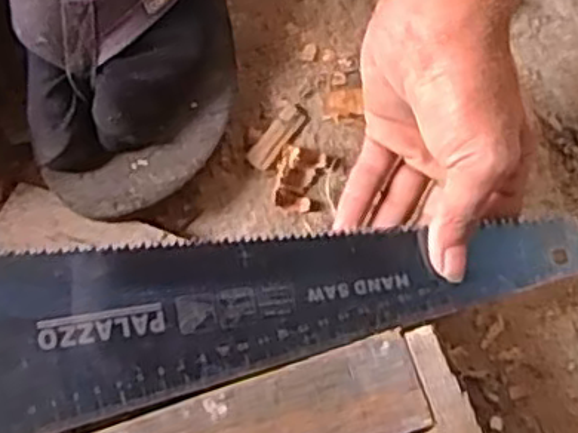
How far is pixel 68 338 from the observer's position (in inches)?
15.22

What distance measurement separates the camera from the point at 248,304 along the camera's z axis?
1.307 feet

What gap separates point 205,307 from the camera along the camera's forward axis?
397mm

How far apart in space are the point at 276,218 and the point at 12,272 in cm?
14.5

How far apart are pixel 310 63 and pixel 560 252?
0.551 feet

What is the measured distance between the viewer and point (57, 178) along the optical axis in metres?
0.43

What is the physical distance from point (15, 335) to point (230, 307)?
10.1 cm

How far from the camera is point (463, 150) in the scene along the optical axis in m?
0.37

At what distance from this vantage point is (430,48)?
0.37 m

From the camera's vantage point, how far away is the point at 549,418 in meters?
0.45

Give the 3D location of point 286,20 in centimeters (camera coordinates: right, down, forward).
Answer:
(-0.2, -11.2, 48.2)

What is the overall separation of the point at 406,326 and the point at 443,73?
0.12 meters

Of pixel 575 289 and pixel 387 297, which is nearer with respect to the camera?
pixel 387 297

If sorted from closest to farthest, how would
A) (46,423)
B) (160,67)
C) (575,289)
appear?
(46,423) < (160,67) < (575,289)

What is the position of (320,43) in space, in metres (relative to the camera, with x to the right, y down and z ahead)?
(0.017, -0.098, 0.480)

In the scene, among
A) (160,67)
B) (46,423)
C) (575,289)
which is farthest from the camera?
(575,289)

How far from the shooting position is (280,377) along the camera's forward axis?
38.9 cm

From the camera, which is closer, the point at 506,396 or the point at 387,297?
the point at 387,297

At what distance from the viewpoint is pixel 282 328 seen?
397 mm

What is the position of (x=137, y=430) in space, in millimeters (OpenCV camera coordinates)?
(-69, 97, 378)

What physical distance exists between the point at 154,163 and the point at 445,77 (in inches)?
6.13

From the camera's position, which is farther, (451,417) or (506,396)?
(506,396)

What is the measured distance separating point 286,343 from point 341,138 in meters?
0.13
